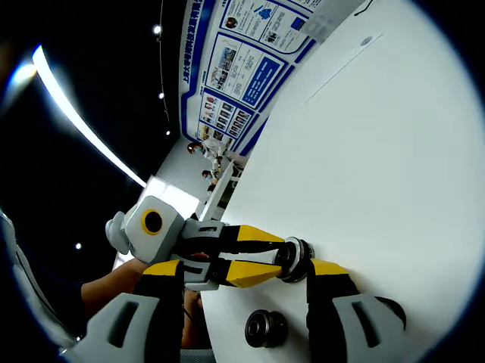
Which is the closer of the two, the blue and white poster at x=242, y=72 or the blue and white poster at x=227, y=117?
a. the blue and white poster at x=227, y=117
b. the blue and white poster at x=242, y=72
b. the blue and white poster at x=242, y=72
